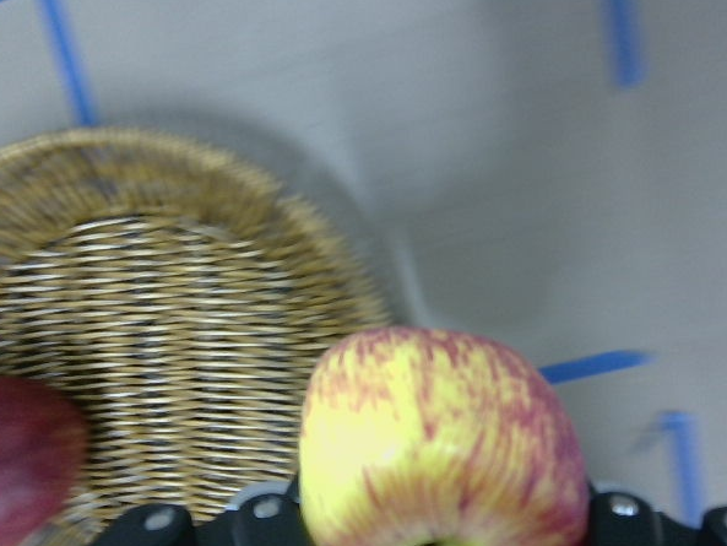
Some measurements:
The spot at (390, 338) or the spot at (205, 85): which one is nearer the camera? -> the spot at (390, 338)
Looking at this photo, what's the depth of the spot at (376, 81), in inches? -> 9.7 in
Range to the spot at (455, 176), in inches? -> 9.9 in
what is distance between the spot at (128, 433) and the spot at (376, 81)
(in inches) -> 7.9 in
